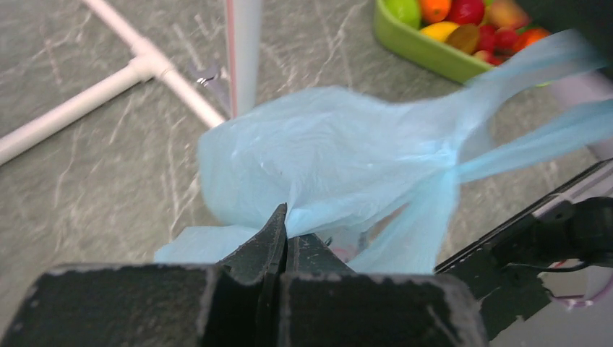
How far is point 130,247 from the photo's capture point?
39.7cm

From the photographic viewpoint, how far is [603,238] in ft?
1.306

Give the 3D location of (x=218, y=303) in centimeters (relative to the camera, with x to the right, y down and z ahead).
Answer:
(-1.0, 1.5, 3.7)

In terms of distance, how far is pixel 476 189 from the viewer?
532 millimetres

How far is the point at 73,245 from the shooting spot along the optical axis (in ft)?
1.261

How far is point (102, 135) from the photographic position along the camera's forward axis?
17.03 inches

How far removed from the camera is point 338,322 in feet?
0.100

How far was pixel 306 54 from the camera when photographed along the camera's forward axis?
547 millimetres

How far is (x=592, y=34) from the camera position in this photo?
12.3 centimetres

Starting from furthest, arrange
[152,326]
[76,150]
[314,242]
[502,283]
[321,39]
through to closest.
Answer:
[321,39] > [502,283] > [76,150] > [314,242] > [152,326]

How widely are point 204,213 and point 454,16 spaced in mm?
571

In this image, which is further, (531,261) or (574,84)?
(574,84)

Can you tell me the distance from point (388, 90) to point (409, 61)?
86mm

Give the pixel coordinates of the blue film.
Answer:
[332, 159]

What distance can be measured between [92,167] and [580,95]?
2.938ft

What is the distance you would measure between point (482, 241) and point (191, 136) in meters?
0.487

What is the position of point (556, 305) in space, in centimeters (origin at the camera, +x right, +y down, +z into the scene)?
(39.7, 20.6, 48.9)

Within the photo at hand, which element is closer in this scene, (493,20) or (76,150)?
(76,150)
